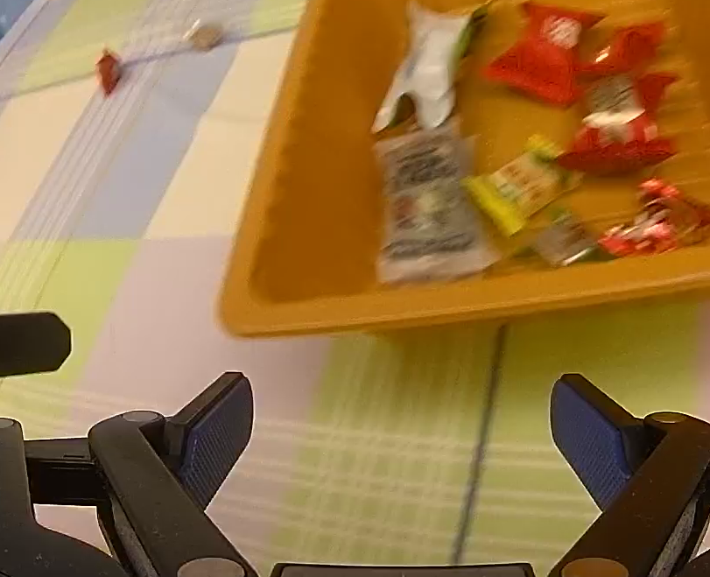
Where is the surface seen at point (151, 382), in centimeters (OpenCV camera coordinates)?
(-10.1, 4.7, 31.5)

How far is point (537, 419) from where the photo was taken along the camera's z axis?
0.755 feet

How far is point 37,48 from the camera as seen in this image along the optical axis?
618 mm

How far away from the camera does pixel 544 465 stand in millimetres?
220

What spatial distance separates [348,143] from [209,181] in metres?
0.111

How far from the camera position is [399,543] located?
0.227 metres

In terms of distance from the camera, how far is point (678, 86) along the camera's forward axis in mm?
278

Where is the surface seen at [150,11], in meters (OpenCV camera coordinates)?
(-0.189, -0.245, 0.538)

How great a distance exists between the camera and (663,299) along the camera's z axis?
230 mm

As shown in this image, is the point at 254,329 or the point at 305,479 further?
the point at 305,479

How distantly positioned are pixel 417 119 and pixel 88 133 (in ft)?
0.948

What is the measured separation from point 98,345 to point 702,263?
0.981 feet

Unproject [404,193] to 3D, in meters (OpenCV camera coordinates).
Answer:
(0.021, -0.041, 0.280)

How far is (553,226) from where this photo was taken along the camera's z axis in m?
0.249

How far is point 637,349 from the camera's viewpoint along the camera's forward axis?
22.7cm

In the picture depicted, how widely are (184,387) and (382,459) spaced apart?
0.109m

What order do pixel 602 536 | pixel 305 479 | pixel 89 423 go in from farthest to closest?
1. pixel 89 423
2. pixel 305 479
3. pixel 602 536

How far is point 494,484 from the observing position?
8.84 inches

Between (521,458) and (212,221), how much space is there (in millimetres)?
214

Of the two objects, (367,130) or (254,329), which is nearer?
(254,329)

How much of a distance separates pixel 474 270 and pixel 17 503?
0.210m

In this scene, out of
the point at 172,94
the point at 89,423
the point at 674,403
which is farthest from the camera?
the point at 172,94

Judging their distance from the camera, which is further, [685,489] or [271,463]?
[271,463]
